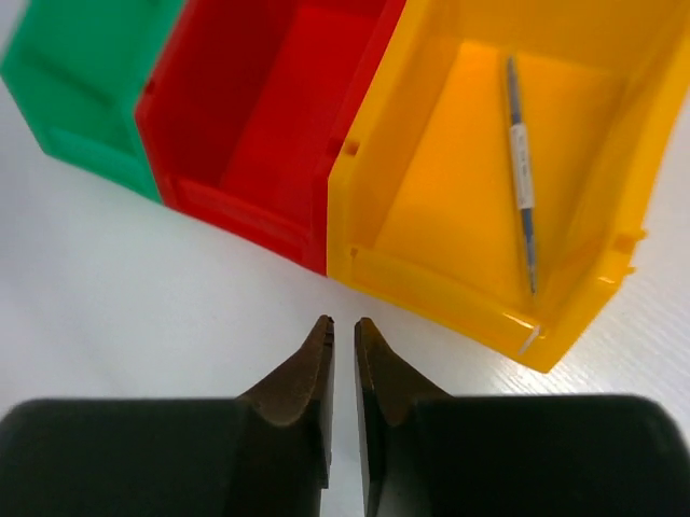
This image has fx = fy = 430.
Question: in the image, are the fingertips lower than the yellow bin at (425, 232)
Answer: Yes.

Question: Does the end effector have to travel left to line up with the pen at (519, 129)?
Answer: No.

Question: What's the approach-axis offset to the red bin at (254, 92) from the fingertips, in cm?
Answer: About 19.7 cm.

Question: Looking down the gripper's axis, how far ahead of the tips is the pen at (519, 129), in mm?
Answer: About 126 mm.

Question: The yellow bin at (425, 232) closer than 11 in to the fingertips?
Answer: Yes.

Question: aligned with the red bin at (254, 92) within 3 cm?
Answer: No.

